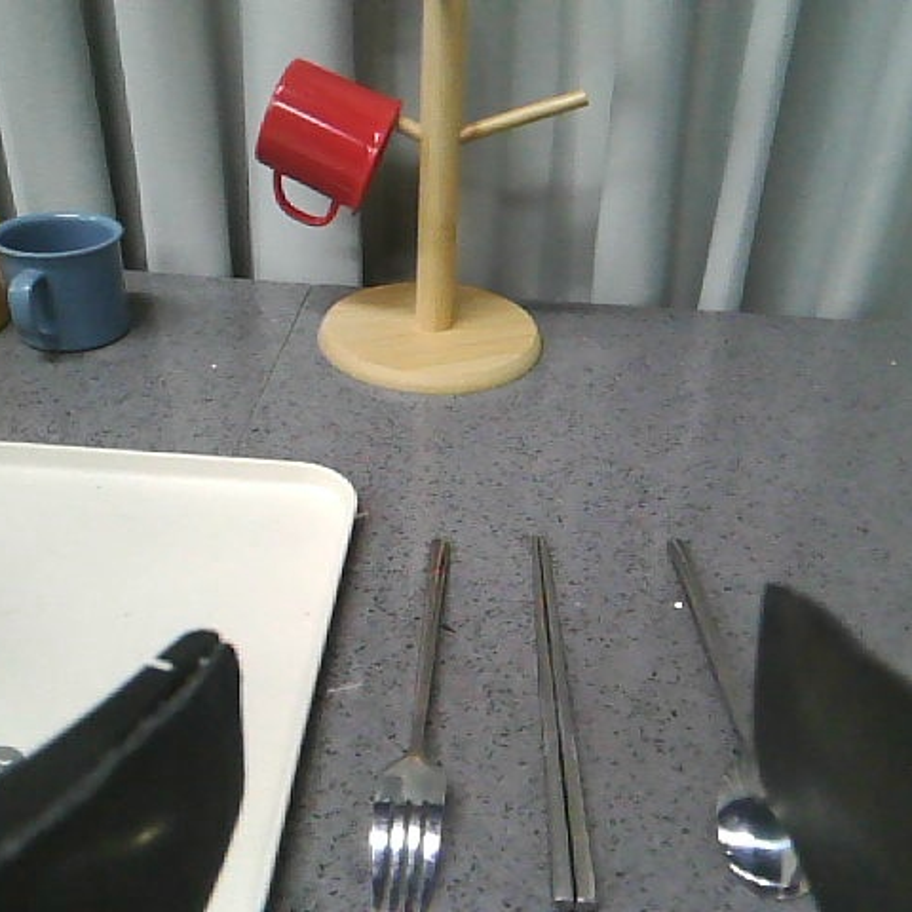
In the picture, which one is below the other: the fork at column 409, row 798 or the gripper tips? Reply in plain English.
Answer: In the picture, the fork at column 409, row 798 is below the gripper tips.
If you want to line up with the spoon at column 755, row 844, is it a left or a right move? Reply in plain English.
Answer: Aligning the TCP with the spoon at column 755, row 844 requires a shift to the right.
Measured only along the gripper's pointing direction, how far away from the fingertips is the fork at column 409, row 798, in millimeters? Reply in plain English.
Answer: Depth-wise, along the approach, the fork at column 409, row 798 lies in front of the fingers by 163 millimeters.
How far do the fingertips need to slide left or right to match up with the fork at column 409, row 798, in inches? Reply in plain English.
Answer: The horizontal offset in the image from the tool tip to the fork at column 409, row 798 is 1.2 inches left.
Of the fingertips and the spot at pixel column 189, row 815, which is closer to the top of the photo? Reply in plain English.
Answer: The fingertips are closer to the top edge than the spot at pixel column 189, row 815.
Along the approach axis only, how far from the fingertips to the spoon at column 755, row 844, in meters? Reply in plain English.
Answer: For the fingertips to be even with the spoon at column 755, row 844, the arm must advance 0.156 meters.
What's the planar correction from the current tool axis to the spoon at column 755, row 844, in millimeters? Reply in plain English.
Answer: The sideways and vertical offset from the gripper's axis to the spoon at column 755, row 844 is 88 millimeters right and 174 millimeters down.
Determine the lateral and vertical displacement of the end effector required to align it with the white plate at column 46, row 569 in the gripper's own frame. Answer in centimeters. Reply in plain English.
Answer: The in-plane displacement from the gripper axis to the white plate at column 46, row 569 amounts to 19.9 centimeters left and 13.1 centimeters down.
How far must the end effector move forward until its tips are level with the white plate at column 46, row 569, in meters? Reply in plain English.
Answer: The approach depth from the fingertips to the white plate at column 46, row 569 is about 0.269 meters.
